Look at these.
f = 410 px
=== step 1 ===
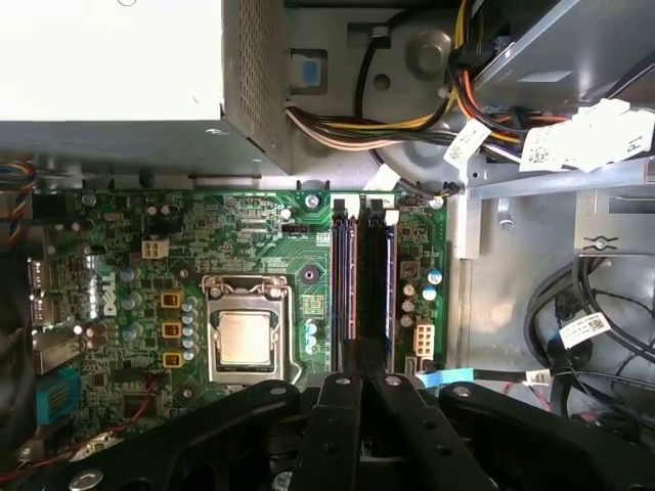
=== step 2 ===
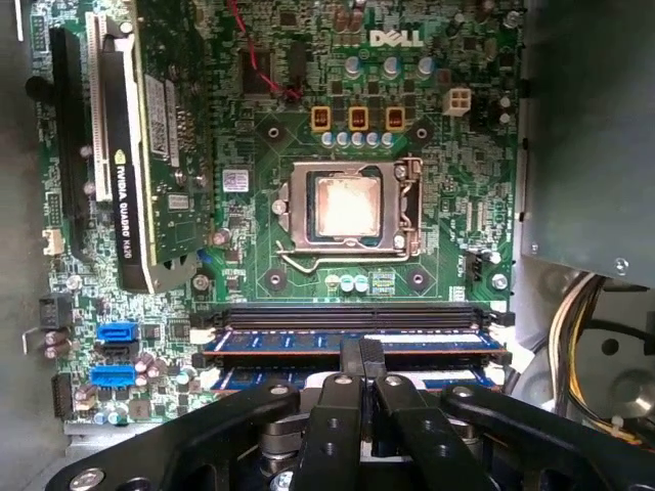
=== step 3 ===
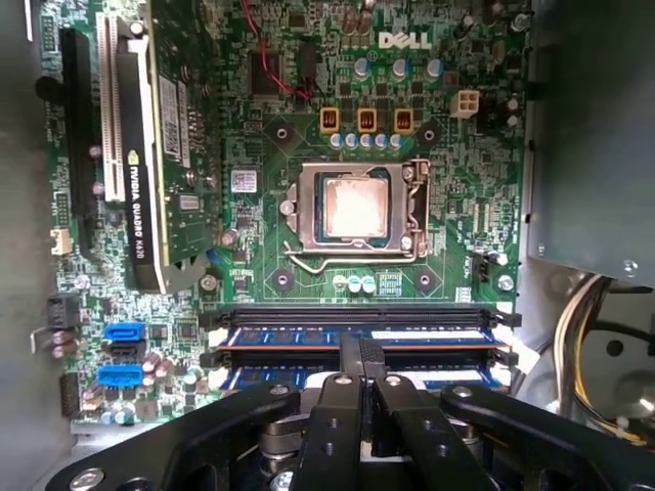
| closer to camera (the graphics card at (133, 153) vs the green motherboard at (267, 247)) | The graphics card. |
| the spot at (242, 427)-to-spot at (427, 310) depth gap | 11.6 cm. |
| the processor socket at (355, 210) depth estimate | 20.6 cm. |
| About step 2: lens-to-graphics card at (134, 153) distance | 13.6 cm. |
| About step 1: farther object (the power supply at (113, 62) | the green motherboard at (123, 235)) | The green motherboard. |
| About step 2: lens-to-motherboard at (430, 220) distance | 21.1 cm. |
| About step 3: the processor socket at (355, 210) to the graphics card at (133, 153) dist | 10.6 cm. |
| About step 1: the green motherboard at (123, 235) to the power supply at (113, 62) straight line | 16.9 cm. |
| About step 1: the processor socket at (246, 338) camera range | 24.0 cm. |
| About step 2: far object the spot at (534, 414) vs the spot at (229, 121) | The spot at (229, 121). |
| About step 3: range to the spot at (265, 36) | 20.0 cm. |
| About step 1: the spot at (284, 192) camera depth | 23.8 cm. |
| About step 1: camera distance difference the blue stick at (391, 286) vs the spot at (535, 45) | 7.8 cm. |
